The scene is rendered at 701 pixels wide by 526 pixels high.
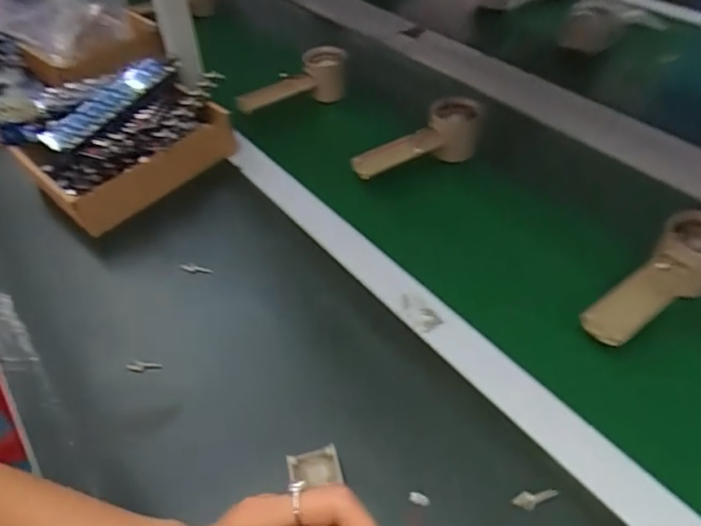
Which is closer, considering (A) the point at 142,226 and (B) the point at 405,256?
(A) the point at 142,226

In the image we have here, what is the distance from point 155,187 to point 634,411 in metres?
0.60

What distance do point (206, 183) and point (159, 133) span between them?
7.7 cm

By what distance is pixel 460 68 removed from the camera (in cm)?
83.7

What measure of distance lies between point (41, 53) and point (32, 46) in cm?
1.8

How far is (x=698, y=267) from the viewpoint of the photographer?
46.5cm

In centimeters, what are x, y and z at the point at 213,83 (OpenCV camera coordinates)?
(-16.6, -21.7, 63.9)

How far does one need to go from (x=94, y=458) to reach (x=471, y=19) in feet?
3.07

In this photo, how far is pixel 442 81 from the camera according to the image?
74.0cm

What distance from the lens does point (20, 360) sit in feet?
1.51

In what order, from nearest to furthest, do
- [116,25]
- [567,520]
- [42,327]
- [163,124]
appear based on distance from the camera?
1. [567,520]
2. [42,327]
3. [163,124]
4. [116,25]

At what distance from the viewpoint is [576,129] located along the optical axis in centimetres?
86.5

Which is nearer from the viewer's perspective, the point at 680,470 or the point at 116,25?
the point at 680,470

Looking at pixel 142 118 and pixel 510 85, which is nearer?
pixel 142 118

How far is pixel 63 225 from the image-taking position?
58.5 cm

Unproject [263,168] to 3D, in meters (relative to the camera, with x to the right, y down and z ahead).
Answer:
(-0.103, -0.111, 0.625)

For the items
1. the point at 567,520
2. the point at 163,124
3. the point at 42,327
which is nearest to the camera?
the point at 567,520

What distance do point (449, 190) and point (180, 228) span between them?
0.31m

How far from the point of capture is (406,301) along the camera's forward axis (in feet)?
1.59

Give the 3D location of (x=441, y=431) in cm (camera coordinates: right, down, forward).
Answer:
(7.2, 13.4, 42.4)

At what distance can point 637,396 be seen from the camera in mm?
590

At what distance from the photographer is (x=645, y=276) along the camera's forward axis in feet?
1.44

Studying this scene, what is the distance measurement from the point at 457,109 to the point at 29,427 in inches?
20.77
